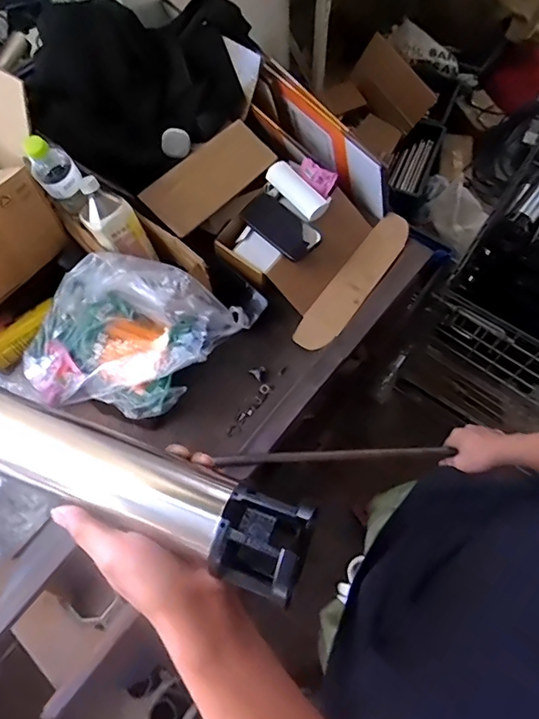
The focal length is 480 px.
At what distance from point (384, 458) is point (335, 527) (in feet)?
2.166

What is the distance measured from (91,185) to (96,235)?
0.274 feet

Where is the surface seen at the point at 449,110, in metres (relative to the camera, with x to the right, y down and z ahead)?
(0.869, -1.201, 2.217)

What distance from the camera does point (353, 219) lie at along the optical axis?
0.978m

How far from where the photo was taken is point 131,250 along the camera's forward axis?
0.835 metres

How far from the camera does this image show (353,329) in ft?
3.049

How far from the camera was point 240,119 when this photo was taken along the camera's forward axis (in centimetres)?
99.8

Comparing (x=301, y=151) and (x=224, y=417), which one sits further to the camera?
(x=301, y=151)

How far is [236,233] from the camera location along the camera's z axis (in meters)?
0.923

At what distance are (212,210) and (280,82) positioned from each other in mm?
307

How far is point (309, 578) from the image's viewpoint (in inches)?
53.62

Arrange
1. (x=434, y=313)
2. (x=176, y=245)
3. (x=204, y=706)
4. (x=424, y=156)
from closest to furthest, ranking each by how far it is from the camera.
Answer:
(x=204, y=706) → (x=176, y=245) → (x=434, y=313) → (x=424, y=156)

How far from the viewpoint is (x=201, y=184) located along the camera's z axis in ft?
3.276

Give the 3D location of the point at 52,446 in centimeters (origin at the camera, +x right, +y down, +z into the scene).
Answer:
(-17.3, 6.7, 39.0)

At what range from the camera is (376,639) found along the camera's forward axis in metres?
0.464

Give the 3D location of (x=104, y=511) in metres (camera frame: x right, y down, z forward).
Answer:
(-0.120, 0.109, 0.363)

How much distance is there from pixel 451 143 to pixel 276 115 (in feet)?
4.200

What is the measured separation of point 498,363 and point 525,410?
0.165 m

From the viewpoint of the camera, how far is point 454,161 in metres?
2.000

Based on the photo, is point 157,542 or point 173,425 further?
point 173,425

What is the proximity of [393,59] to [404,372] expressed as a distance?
3.734 feet

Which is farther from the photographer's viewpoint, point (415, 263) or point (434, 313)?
point (434, 313)

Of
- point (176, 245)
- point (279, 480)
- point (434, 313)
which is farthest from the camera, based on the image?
point (434, 313)
